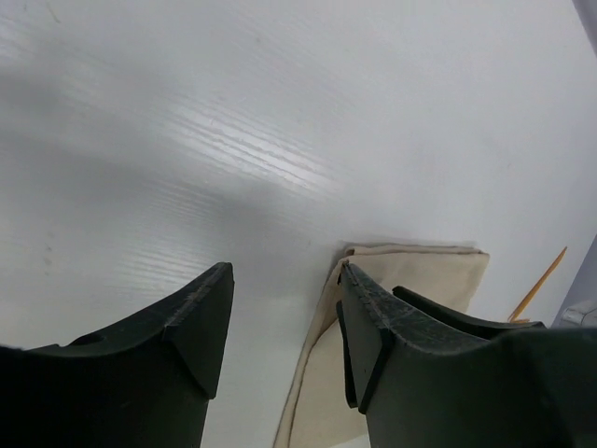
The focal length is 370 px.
Depth to the surface at column 533, row 250, please. Answer in centimeters. No need to be exact. Say it as you would aloud. fifty-eight centimetres
Could you check if the surface at column 196, row 304 is closer to the camera than 4.8 centimetres? no
I'd like the distance from the camera to the surface at column 305, row 259. Answer in centimeters. No need to be exact. Say it as you would aloud. thirty-one centimetres
I'd like to know which is nearer the camera: the surface at column 26, row 277 or the surface at column 490, row 176. the surface at column 26, row 277
Which one's further back, the surface at column 195, row 129 or the surface at column 334, row 65? the surface at column 334, row 65
What's the as-the-crow-flies distance from the surface at column 533, row 250 to the surface at column 305, row 259? Answer in centimeters. No need to be exact. Say it as you would aloud. forty-five centimetres
